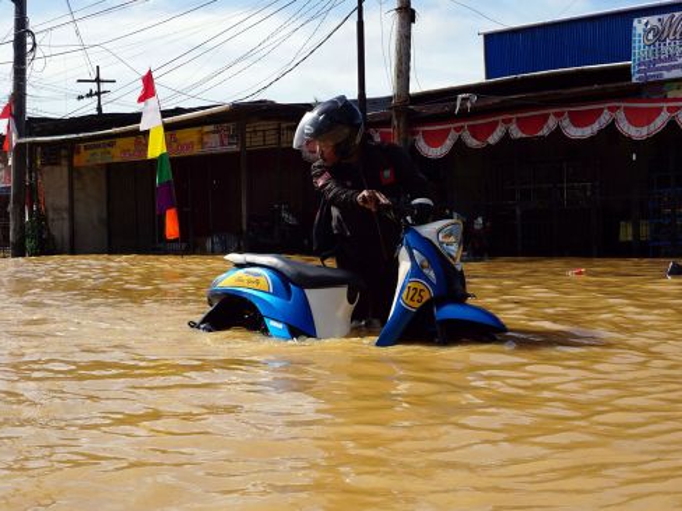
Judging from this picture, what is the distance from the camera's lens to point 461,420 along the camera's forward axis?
325 centimetres

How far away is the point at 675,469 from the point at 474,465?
59 cm

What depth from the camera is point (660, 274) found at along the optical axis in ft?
32.9

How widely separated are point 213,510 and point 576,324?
4071 millimetres

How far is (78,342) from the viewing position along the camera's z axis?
5.45 m

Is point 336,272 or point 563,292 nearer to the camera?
point 336,272

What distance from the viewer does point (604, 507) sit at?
90.0 inches

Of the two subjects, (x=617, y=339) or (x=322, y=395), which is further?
(x=617, y=339)

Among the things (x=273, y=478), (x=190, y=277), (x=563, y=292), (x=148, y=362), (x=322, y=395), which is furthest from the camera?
(x=190, y=277)

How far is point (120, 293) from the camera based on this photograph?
363 inches

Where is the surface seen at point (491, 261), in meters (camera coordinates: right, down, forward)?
(2.35, 0.10, 13.53)

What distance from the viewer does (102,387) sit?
3.97 metres

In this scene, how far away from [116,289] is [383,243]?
555cm

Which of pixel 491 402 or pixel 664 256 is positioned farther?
pixel 664 256

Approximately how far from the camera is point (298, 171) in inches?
721

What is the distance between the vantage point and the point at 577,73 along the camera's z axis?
561 inches

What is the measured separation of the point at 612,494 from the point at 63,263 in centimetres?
1537

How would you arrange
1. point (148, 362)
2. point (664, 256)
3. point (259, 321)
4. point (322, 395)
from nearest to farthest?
point (322, 395), point (148, 362), point (259, 321), point (664, 256)

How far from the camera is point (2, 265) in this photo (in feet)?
51.9

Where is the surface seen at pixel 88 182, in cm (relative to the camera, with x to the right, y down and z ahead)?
(-661, -192, 2213)

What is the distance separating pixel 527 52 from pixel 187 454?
1537cm

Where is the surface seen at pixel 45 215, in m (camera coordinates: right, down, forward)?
(-7.74, -1.04, 22.07)

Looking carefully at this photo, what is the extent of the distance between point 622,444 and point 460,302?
1871 mm
